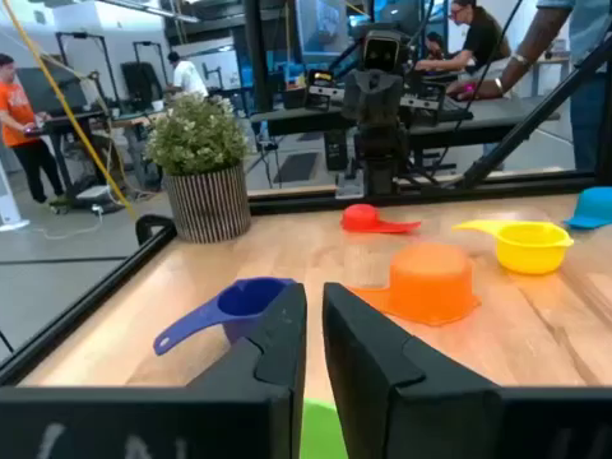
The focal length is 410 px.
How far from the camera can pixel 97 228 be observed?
11.873 ft

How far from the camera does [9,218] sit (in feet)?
13.196

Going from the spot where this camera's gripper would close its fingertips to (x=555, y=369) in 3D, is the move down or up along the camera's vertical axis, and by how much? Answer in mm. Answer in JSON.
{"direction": "down", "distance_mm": 91}

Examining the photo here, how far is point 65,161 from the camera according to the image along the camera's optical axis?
4.380 metres

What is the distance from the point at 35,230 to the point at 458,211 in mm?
4216

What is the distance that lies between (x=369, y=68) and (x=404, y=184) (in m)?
0.265

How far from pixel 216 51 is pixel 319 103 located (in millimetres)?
4830

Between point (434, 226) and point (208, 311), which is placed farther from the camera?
point (434, 226)

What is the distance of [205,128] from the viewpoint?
616mm

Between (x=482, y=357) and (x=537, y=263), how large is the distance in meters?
0.162

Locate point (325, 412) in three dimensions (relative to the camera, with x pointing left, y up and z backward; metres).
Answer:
(-0.012, -0.115, -0.259)

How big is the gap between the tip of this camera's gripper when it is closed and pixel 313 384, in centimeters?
25.9

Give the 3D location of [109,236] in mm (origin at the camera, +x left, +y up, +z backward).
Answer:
(1653, -59, -3357)

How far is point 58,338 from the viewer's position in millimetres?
433

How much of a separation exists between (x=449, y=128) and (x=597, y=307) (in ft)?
2.483

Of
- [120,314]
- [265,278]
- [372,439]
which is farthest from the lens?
[120,314]

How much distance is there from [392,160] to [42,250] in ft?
11.175

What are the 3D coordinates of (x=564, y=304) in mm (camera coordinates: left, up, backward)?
(-252, -73, -415)

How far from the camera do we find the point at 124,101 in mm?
4764

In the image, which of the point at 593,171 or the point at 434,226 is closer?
the point at 434,226

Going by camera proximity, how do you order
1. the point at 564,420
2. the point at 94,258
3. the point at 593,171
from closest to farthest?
the point at 564,420 < the point at 593,171 < the point at 94,258

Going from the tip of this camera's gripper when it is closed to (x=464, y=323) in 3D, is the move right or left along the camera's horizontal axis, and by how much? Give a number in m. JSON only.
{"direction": "right", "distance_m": 0.148}

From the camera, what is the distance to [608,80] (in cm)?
64.7

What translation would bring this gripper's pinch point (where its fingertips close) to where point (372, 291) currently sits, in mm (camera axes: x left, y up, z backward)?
(-72, -50, -366)

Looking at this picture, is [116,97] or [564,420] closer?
[564,420]

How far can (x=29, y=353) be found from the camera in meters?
0.397

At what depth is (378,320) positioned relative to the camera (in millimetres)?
81
